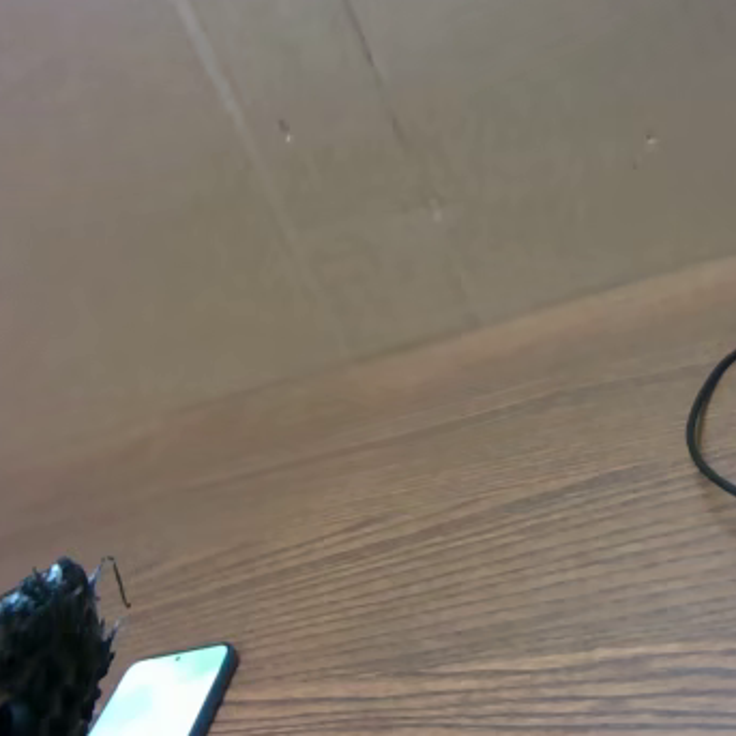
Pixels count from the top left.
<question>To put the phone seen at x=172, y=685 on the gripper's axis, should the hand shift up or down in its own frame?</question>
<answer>down</answer>
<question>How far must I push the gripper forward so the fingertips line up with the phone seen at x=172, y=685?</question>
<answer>approximately 0.193 m</answer>
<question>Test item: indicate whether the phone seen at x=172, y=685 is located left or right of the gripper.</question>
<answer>left</answer>
